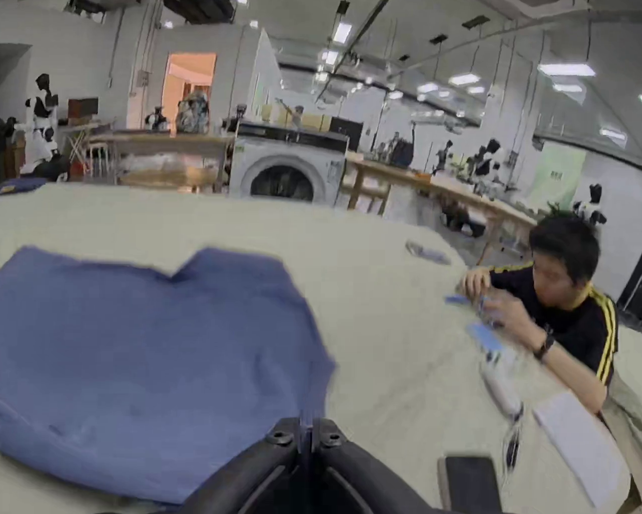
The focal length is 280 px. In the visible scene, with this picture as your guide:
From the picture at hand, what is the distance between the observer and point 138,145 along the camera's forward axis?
4.646ft

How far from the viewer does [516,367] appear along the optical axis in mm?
443

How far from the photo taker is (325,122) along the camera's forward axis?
7566mm

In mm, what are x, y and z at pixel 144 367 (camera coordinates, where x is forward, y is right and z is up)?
(291, -222, -132)

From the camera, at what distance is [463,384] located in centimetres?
38.0

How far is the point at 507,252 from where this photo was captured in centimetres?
400.3

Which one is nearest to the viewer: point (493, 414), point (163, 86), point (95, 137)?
point (493, 414)

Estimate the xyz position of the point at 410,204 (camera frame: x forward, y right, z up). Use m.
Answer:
(5.937, 1.924, 1.156)

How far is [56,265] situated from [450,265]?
1043mm

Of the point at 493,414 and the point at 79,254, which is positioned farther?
the point at 79,254

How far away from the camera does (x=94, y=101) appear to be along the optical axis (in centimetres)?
379.8

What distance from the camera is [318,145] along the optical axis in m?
1.456

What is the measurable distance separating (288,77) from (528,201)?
22.718 feet

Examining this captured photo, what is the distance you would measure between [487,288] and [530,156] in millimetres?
7037

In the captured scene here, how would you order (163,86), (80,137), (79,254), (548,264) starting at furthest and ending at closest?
1. (163,86)
2. (80,137)
3. (548,264)
4. (79,254)

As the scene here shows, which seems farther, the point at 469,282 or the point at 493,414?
the point at 469,282

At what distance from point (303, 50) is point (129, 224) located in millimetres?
8613

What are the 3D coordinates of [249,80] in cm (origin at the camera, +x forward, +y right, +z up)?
(539.9, -147.5, 390.5)

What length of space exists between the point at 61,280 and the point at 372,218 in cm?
101.3

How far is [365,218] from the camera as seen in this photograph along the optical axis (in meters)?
1.089

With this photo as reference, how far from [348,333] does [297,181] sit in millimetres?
1265

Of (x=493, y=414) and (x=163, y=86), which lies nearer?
(x=493, y=414)

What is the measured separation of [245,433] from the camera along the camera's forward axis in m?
0.254
